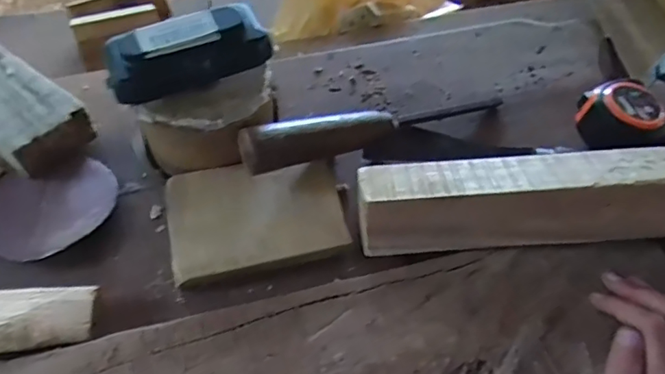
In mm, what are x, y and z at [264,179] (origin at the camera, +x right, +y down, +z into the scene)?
(-50, -5, 397)

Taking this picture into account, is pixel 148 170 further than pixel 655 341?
Yes

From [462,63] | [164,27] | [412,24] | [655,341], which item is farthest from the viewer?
[412,24]

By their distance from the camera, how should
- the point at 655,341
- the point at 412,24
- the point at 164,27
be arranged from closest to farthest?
the point at 655,341 < the point at 164,27 < the point at 412,24

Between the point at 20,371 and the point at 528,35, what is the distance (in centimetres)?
50.3

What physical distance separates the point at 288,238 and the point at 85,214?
14.7cm

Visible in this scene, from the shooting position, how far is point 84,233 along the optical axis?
0.372 meters

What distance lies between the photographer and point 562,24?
1.747ft

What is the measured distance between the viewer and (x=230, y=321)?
0.332 m

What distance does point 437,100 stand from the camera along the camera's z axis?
1.545 ft

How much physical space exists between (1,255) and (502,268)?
1.127 feet

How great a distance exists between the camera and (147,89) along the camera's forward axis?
13.69 inches

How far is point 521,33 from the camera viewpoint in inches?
20.80

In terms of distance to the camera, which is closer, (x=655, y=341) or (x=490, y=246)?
(x=655, y=341)

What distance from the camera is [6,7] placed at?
7.776ft

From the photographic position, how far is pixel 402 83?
0.481m

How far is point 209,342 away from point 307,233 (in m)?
0.098

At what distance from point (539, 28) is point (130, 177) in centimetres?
41.1

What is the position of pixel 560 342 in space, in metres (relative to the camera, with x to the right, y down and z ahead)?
(0.145, 0.099, 0.339)

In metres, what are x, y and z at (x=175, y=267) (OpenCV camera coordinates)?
(-0.105, 0.054, 0.359)

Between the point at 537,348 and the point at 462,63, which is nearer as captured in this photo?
the point at 537,348

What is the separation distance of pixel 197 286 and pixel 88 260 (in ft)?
0.262

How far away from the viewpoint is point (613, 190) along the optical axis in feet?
1.124
